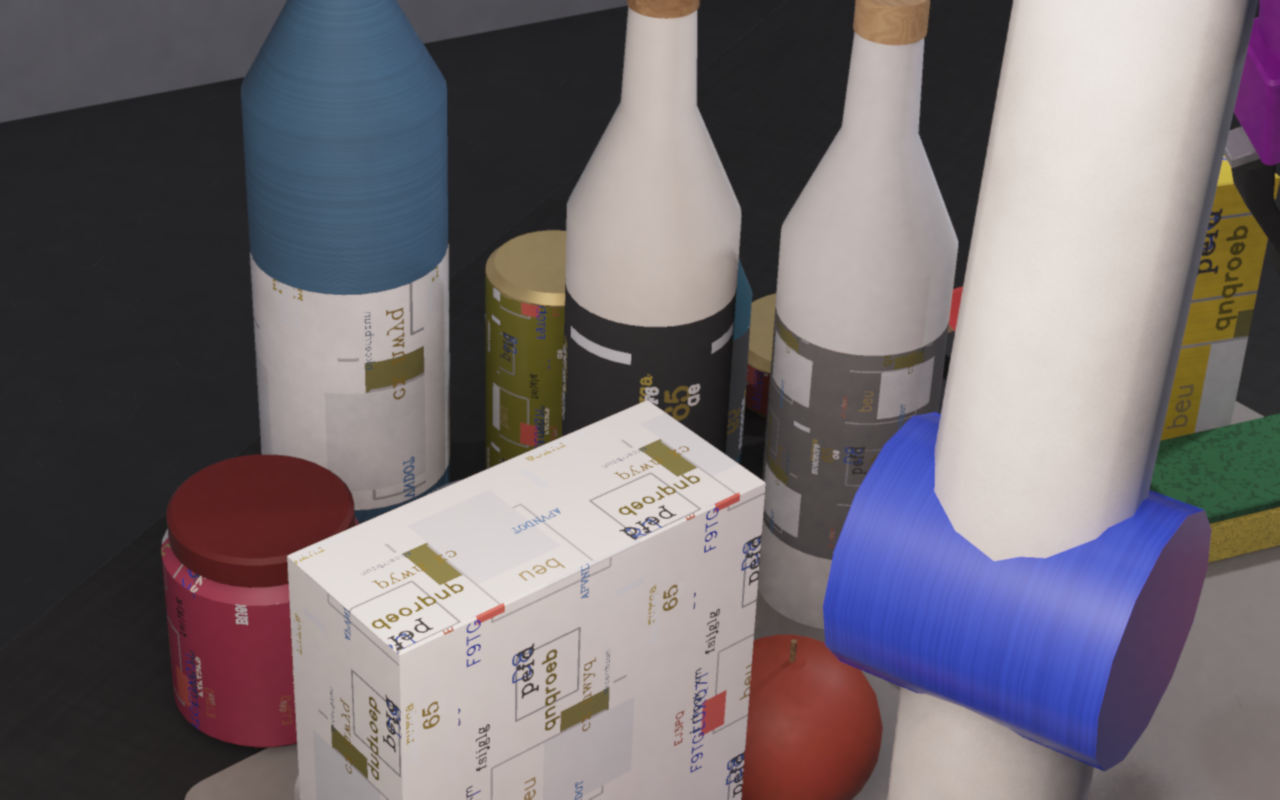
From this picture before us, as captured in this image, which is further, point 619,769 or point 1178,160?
point 619,769

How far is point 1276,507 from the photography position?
1.205 m

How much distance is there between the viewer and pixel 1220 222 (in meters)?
1.185

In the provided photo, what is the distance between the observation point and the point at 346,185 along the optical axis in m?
1.062

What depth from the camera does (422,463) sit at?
3.805 ft

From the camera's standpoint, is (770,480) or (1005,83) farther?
(770,480)

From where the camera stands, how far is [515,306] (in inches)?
45.97

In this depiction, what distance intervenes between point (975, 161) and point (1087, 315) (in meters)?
0.778

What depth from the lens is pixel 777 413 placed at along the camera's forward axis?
1118mm

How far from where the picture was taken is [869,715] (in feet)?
3.359

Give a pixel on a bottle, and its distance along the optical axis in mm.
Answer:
[854,310], 1062 mm

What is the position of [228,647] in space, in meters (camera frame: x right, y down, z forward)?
(-0.170, 0.102, 1.041)

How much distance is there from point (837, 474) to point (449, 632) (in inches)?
13.03

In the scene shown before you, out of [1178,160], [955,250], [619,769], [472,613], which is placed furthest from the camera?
[955,250]

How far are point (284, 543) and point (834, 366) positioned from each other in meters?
0.245

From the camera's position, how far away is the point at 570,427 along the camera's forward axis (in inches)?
44.94

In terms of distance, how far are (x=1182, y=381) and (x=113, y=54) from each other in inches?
97.26

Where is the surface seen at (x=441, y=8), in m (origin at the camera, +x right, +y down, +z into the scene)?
(-0.287, -0.567, 3.656)
